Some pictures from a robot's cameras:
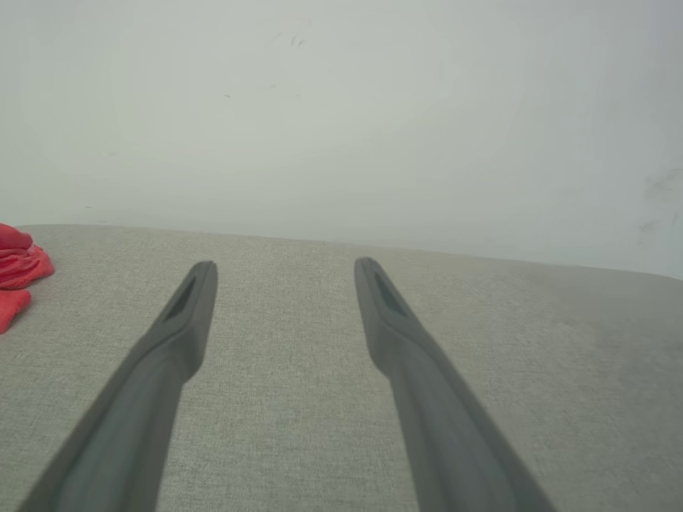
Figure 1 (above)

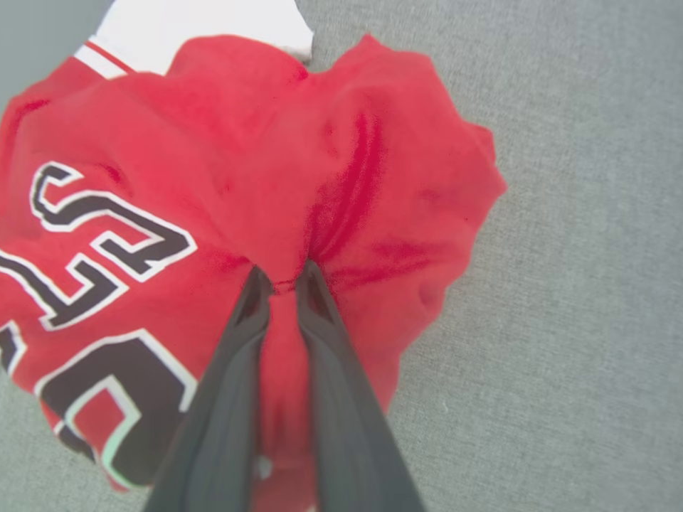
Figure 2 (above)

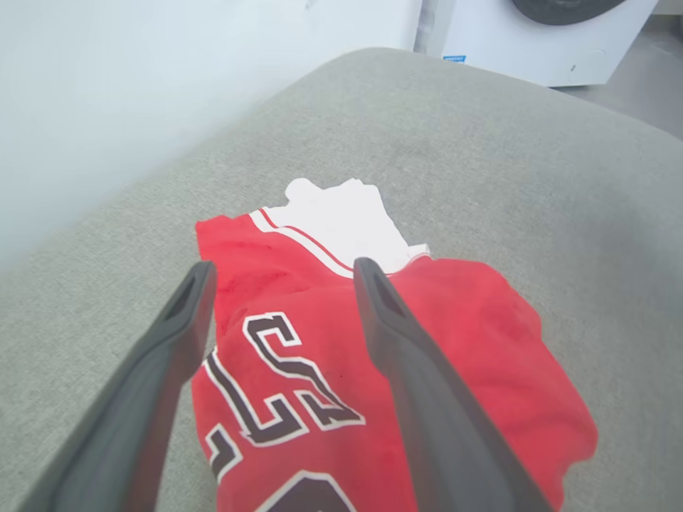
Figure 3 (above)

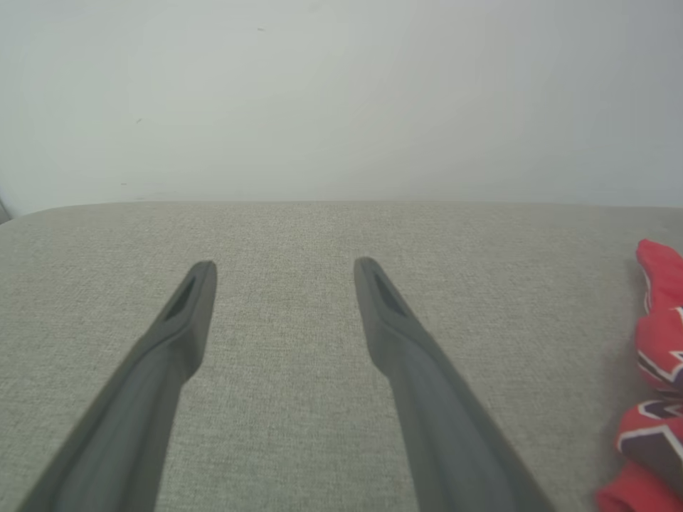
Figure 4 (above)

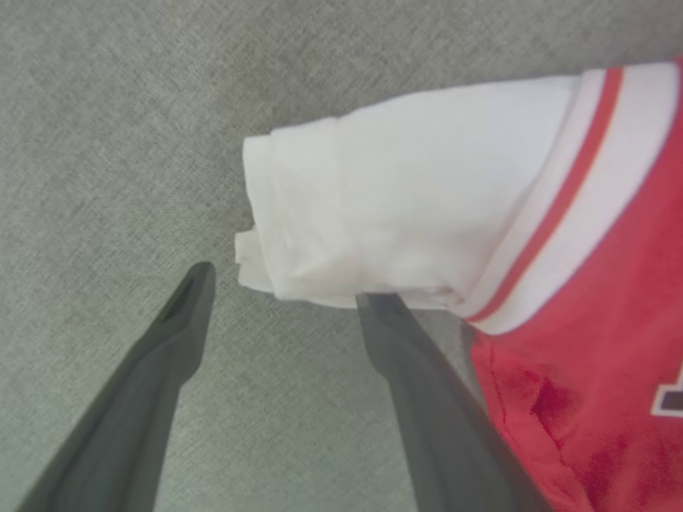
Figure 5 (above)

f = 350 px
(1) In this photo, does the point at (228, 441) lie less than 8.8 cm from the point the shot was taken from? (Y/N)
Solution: N
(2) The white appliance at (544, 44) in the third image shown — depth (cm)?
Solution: Approx. 110.7 cm
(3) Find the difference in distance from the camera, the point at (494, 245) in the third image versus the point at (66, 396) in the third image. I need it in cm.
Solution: Approx. 10.8 cm
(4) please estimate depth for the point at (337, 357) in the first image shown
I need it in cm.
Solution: Approx. 29.2 cm
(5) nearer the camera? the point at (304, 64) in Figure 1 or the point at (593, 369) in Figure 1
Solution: The point at (593, 369) in Figure 1
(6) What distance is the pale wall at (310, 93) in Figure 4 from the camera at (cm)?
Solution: Approx. 49.8 cm
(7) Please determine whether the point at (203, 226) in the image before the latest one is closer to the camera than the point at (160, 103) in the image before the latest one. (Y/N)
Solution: Y
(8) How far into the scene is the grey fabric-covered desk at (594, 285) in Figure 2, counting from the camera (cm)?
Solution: Approx. 17.7 cm
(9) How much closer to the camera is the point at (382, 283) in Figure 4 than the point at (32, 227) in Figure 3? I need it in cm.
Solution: 32.6 cm
